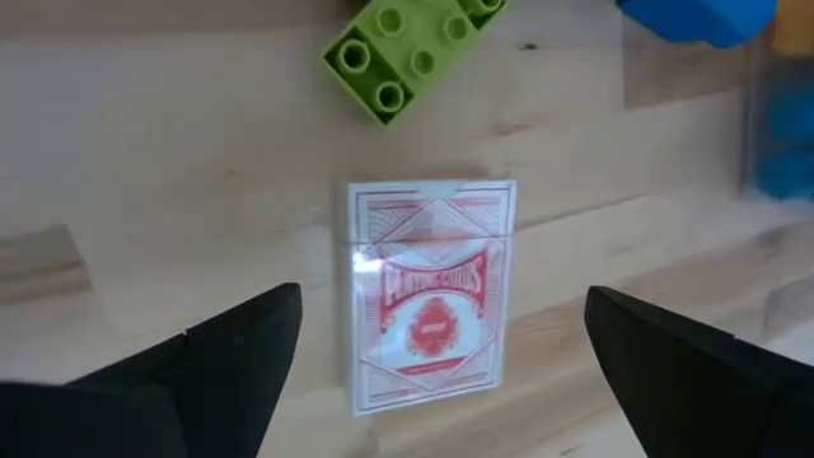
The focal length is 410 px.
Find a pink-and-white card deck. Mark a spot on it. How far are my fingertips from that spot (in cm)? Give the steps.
Where the fingertips would meet: at (447, 302), depth ≈ 10.9 cm
Pink-and-white card deck: at (433, 293), depth ≈ 17.9 cm
Ahead = object depth − fingertip depth = 17.9 − 10.9 = 7.0 cm
Right of the fingertips ≈ 0.1 cm
Down from the fingertips ≈ 0.8 cm
Total distance = √(ahead² + right² + down²) = √(7.0² + 0.1² + 0.8²) = 7.0 cm
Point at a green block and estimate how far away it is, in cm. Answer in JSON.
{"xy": [407, 46], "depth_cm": 13.5}
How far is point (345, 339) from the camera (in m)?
0.173
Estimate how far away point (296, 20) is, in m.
0.140
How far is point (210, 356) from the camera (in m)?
0.067
